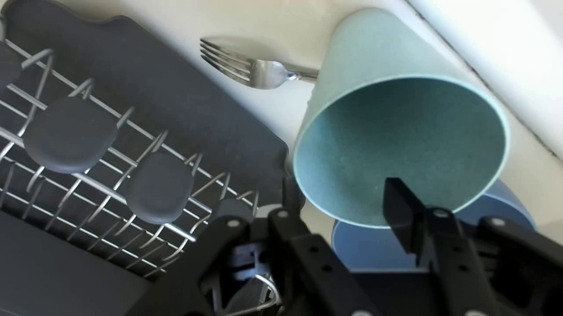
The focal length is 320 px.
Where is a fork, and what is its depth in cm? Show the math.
Location: (261, 73)
Edges: (250, 87), (258, 58)
Span in the image = √((258 - 250)² + (87 - 58)²) = 30 px
Physical span ≈ 2.5 cm
Depth = focal length × physical span / span in the image = 320 × 2.5 / 30 = 26.7 cm
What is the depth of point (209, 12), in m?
0.241
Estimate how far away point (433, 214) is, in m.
0.124
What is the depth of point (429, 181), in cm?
16.6
